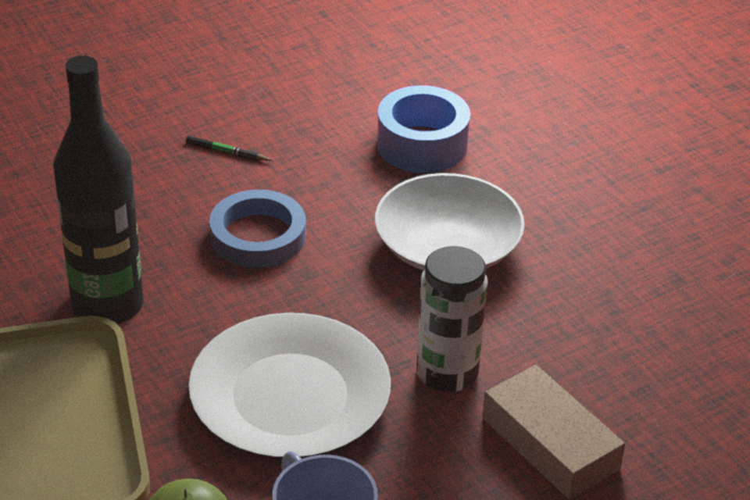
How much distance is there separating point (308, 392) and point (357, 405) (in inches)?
2.08

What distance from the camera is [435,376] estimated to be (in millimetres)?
1637

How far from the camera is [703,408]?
1646 mm

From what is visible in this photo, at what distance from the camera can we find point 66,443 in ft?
5.199

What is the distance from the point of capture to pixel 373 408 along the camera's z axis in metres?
1.610

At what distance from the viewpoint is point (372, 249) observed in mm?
1816

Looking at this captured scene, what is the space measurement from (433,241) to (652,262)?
24.2 cm

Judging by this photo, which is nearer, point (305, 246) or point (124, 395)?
point (124, 395)

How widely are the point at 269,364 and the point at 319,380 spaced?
5.5 centimetres

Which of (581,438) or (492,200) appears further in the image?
(492,200)

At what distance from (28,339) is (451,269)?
45.0 centimetres

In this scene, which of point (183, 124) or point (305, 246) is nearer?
point (305, 246)

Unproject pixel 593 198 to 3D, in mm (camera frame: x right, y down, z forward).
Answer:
(251, -60, 1895)

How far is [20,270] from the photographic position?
1775 mm

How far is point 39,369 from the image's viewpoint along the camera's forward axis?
1659 millimetres

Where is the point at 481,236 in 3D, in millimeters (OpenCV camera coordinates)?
(118, -15, 1832)

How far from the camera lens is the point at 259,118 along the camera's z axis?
1.995m

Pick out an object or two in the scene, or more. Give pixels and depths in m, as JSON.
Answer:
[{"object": "bottle", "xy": [97, 205], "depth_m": 1.609}]
